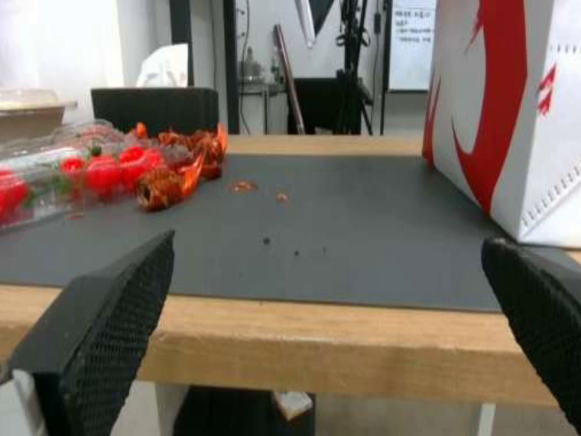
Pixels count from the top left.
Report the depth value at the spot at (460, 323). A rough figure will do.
18 centimetres.
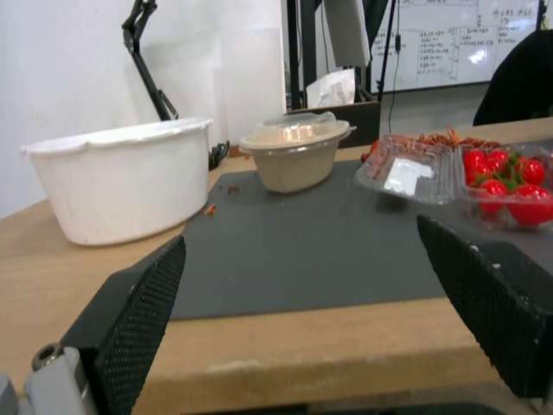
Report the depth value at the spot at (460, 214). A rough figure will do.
30 centimetres.
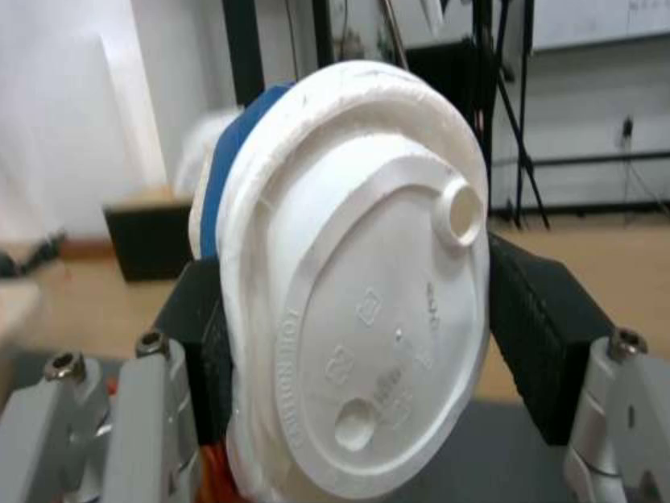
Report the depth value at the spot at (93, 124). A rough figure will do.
53 centimetres.
